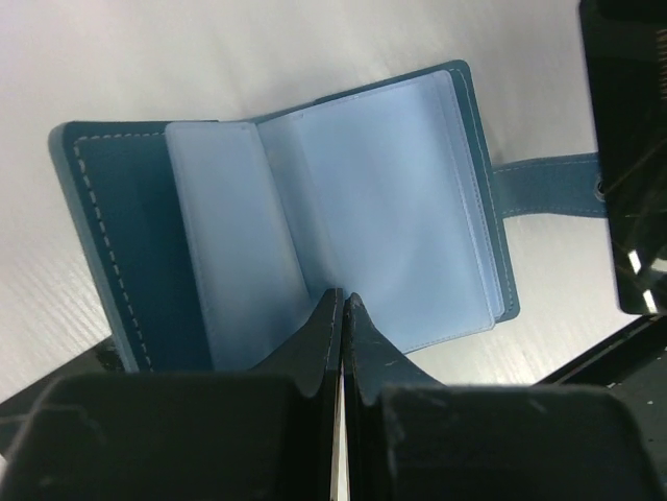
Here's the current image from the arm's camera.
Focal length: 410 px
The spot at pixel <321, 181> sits 14.1 cm from the camera.
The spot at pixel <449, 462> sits 2.9 cm from the camera.
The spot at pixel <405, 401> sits 3.2 cm from the camera.
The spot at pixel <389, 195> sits 14.5 cm from the camera.
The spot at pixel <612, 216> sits 10.4 cm from the camera.
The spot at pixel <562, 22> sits 15.4 cm from the camera.
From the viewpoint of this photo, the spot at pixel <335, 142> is 14.0 cm away.
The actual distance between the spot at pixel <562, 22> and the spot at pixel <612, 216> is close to 9.4 cm.
